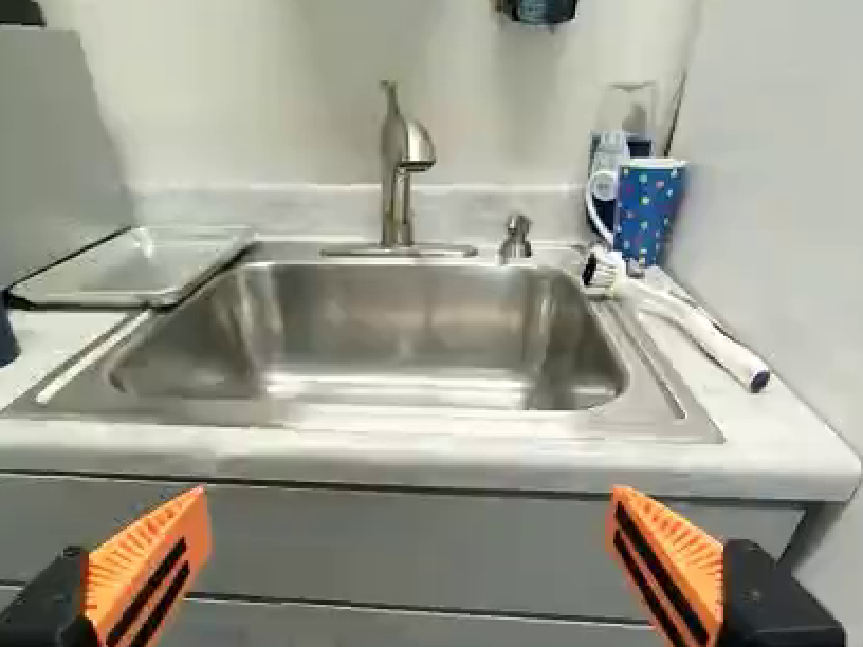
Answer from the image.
Pulling the white-handled brush near <608, 280> to centre it in the picture: is the leading edge its left or right side?
=> left
Seen through the front of a slide of this image, which side holds the white-handled brush near <608, 280>, right or left?
=> right
